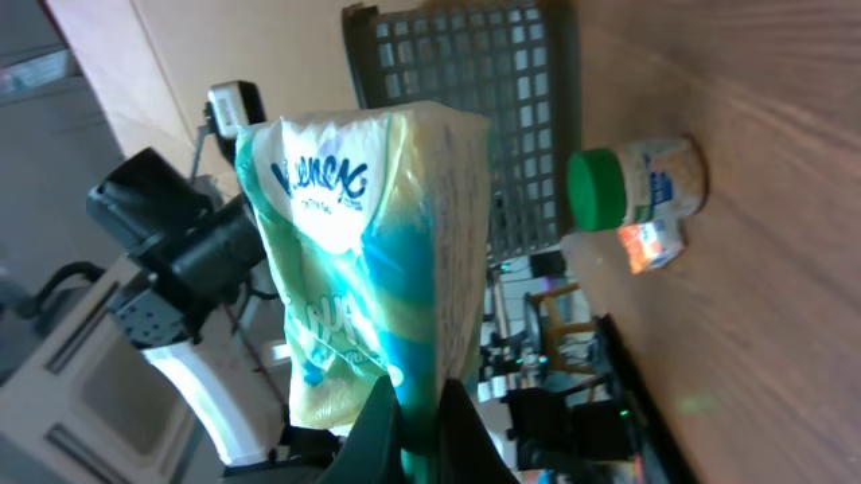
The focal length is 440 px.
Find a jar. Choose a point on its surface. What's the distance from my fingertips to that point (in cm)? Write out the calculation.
Where the fingertips would meet: at (426, 400), depth ≈ 9.5 cm
Jar: at (635, 180), depth ≈ 31.5 cm
Forward = object depth - fingertip depth = 31.5 - 9.5 = 22.0 cm
Right of the fingertips ≈ 15.1 cm
Down from the fingertips ≈ -7.8 cm
Straight-line distance = √(forward² + right² + down²) = √(22.0² + 15.1² + (-7.8)²) = 27.8 cm
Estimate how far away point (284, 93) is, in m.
0.829
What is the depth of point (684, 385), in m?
0.412
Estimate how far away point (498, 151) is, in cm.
57.7
